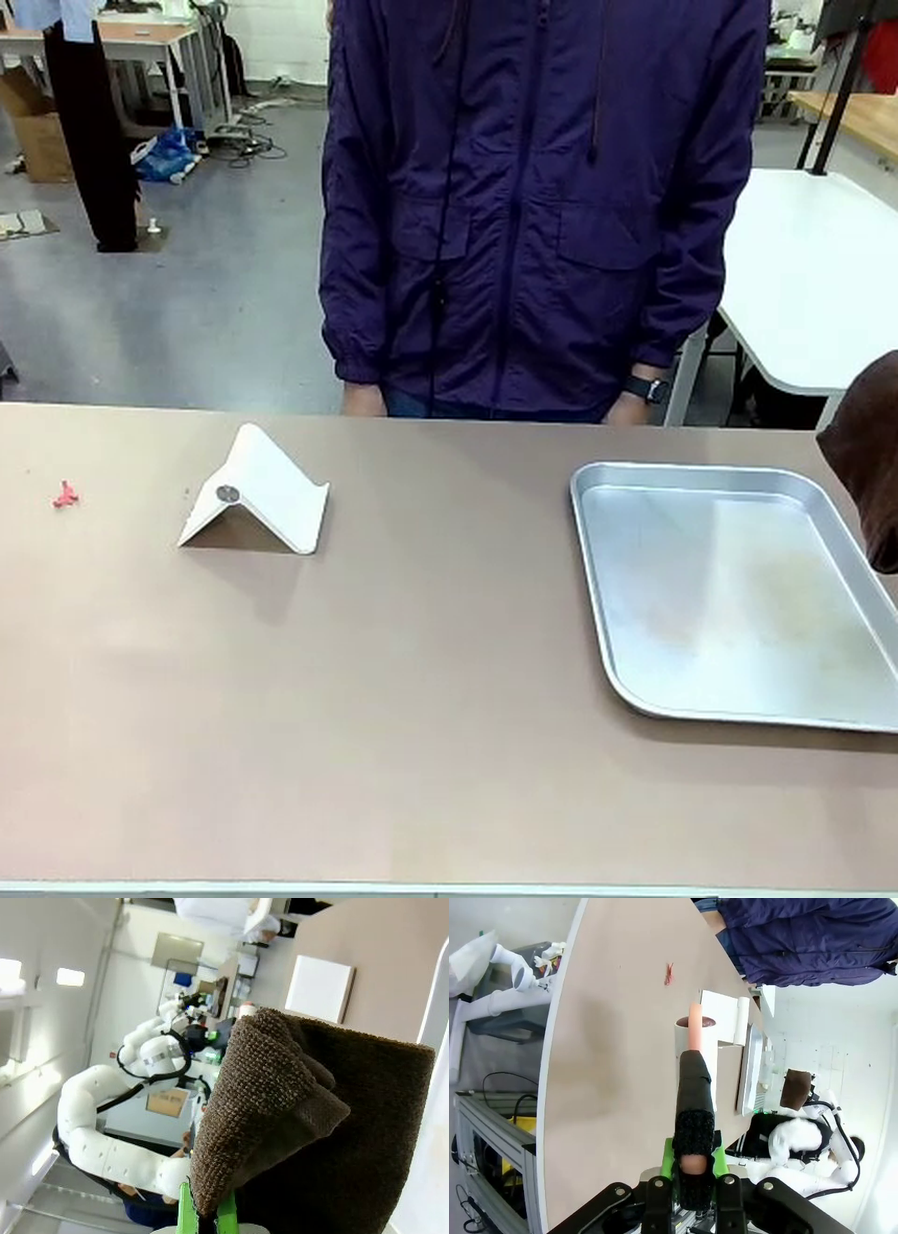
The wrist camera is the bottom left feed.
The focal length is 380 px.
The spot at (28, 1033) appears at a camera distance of 3.42 metres.
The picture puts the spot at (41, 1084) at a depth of 4.08 metres.
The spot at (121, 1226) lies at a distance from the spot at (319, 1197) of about 4.63 metres.
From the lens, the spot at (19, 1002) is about 3.12 metres away.
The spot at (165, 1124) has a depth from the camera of 5.89 metres.
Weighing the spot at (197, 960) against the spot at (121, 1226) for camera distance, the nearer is the spot at (121, 1226).
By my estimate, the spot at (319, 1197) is 0.15 metres from the camera.
